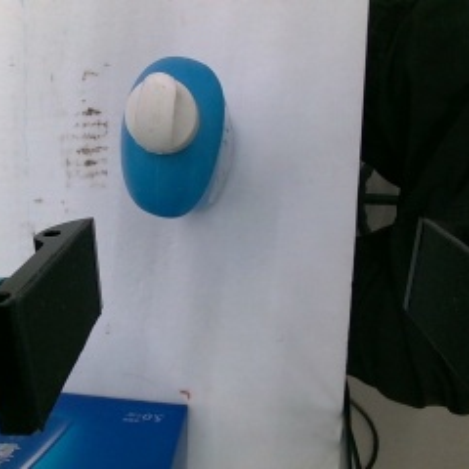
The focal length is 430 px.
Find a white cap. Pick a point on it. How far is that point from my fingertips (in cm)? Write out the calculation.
Where the fingertips would meet: pixel (253, 262), depth: about 11.4 cm
White cap: pixel (161, 108), depth: about 18.2 cm
Ahead = object depth - fingertip depth = 18.2 - 11.4 = 6.8 cm
Right of the fingertips: about -3.4 cm
Down from the fingertips: about -6.2 cm
Straight-line distance = sqrt(ahead^2 + right^2 + down^2) = sqrt(6.8^2 + (-3.4)^2 + (-6.2)^2) = 9.8 cm
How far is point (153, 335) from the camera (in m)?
0.397
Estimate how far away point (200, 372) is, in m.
0.397
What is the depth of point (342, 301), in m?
0.382
